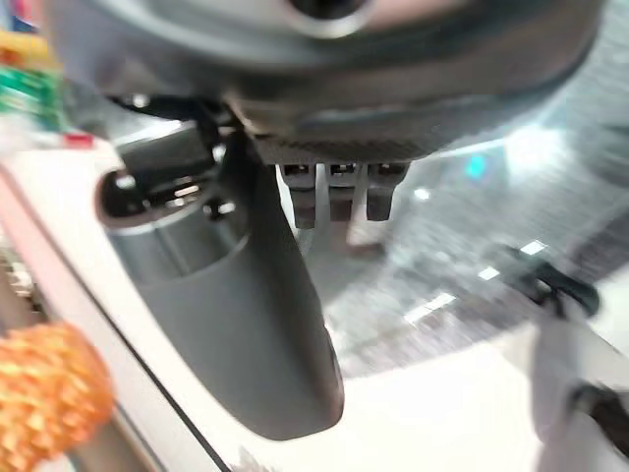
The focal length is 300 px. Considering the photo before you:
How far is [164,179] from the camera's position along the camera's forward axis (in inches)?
2.06

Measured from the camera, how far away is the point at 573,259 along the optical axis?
458 mm

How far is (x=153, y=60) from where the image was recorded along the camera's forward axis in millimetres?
41

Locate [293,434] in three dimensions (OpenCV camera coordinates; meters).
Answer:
(-0.006, 0.054, 0.086)

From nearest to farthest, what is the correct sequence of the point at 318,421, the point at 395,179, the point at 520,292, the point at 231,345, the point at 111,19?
the point at 111,19, the point at 231,345, the point at 318,421, the point at 395,179, the point at 520,292

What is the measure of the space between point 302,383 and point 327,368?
0.036 ft

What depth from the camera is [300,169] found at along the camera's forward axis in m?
0.121

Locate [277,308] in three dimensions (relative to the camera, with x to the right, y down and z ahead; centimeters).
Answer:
(-0.8, 1.3, 6.3)

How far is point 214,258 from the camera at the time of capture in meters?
0.051

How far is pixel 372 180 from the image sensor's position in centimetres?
12.9

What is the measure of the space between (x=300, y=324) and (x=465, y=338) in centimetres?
63.1

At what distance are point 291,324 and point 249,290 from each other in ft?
0.049

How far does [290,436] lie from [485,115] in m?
0.093

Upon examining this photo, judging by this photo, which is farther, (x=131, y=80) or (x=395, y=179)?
(x=395, y=179)

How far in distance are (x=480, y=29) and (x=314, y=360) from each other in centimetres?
7.1

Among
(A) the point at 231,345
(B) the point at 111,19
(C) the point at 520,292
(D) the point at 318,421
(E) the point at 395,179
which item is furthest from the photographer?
(C) the point at 520,292

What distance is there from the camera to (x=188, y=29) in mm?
37

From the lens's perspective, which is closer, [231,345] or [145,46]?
[145,46]

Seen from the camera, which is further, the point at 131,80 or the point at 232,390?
the point at 232,390

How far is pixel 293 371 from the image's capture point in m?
0.071

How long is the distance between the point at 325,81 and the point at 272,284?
3.8cm

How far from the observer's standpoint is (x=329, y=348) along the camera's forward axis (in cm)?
8.8

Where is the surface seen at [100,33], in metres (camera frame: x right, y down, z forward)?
(-0.028, -0.028, 0.039)
